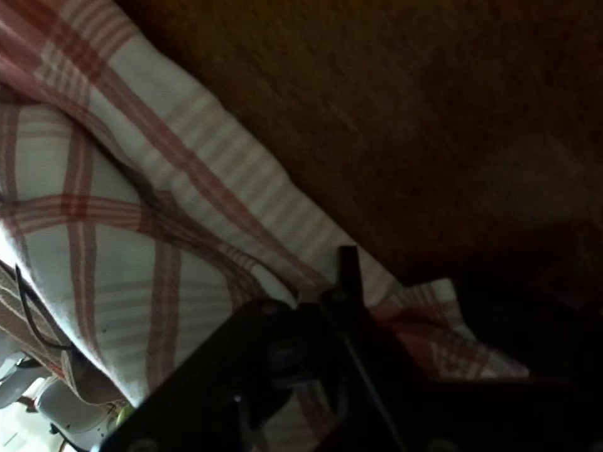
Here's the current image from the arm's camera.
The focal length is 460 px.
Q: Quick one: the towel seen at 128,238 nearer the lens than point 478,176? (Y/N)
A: N
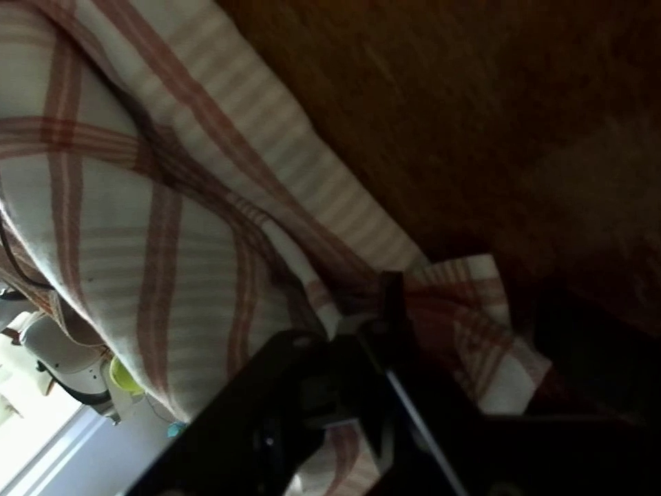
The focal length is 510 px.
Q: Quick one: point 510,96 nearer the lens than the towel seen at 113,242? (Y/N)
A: Y
